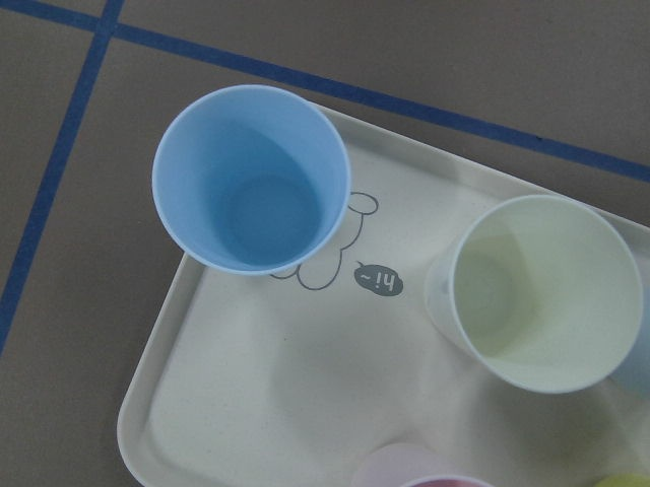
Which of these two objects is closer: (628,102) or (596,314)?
(596,314)

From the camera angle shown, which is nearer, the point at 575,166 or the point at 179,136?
the point at 179,136

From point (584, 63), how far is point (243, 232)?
233mm

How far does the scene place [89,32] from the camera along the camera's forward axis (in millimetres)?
280

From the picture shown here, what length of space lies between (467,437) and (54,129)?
0.953 ft

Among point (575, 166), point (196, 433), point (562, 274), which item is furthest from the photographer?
point (575, 166)

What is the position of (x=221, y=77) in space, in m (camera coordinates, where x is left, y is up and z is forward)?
(0.061, 0.100, 0.280)

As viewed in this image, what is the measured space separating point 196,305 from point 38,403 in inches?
3.87

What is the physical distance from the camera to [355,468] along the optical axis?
0.253 m

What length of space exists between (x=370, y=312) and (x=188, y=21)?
8.03 inches

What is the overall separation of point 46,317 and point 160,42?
171mm

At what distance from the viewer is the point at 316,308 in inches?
10.32

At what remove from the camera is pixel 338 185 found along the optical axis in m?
0.200

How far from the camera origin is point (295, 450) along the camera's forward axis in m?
0.253

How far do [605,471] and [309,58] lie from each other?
0.289 metres

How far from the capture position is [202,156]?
0.709 ft

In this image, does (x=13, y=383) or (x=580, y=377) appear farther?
(x=13, y=383)

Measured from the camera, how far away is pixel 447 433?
0.257 m

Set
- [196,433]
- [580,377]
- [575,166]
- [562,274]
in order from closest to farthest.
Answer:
[580,377], [562,274], [196,433], [575,166]

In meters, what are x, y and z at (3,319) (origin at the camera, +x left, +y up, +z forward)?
(0.176, -0.040, 0.257)

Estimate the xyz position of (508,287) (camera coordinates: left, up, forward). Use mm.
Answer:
(-102, -23, 263)

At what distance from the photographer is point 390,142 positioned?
0.270m

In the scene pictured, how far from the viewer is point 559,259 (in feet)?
0.727
